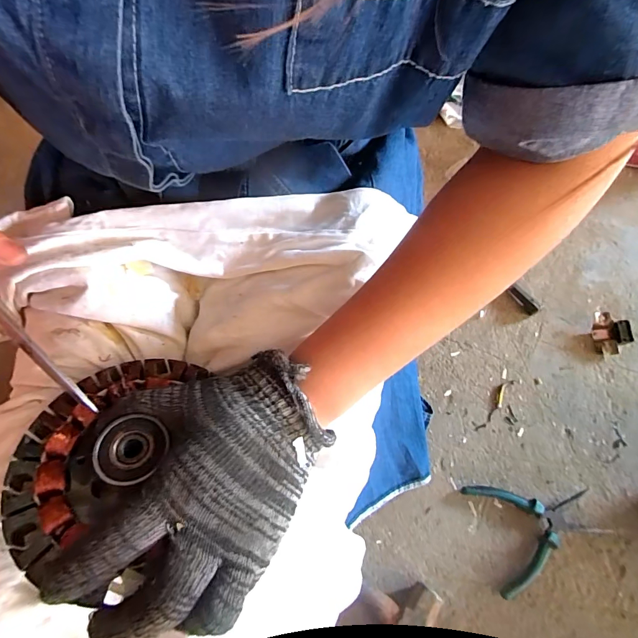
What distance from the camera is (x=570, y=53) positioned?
0.159 metres

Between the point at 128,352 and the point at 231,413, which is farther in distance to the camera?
the point at 128,352

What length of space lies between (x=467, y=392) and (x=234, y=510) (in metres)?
0.505

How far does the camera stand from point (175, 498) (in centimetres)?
18.9

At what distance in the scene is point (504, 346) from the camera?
65.6 centimetres

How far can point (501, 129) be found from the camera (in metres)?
0.198

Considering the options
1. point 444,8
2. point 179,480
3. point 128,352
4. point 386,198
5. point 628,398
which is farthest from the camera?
point 628,398

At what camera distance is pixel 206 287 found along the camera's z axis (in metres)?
0.328

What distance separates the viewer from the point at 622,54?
156mm

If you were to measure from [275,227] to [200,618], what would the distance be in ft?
0.826

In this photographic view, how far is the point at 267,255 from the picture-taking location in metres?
0.305

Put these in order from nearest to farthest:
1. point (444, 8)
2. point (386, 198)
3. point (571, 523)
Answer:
1. point (444, 8)
2. point (386, 198)
3. point (571, 523)

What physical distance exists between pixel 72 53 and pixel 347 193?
0.207m

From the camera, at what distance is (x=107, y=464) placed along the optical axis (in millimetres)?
209

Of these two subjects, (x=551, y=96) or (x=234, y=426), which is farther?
(x=234, y=426)

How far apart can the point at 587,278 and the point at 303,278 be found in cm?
66.7

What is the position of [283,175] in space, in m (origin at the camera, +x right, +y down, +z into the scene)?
(-0.028, -0.111, 0.300)

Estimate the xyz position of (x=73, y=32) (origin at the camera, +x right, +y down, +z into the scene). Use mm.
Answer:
(-86, -101, 137)

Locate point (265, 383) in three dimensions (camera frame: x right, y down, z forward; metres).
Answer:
(-0.032, 0.039, 0.234)

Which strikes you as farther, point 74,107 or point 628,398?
point 628,398

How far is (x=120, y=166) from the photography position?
20.8 cm

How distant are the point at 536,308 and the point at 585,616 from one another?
1.406ft

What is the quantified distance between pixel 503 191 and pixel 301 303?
0.479 ft
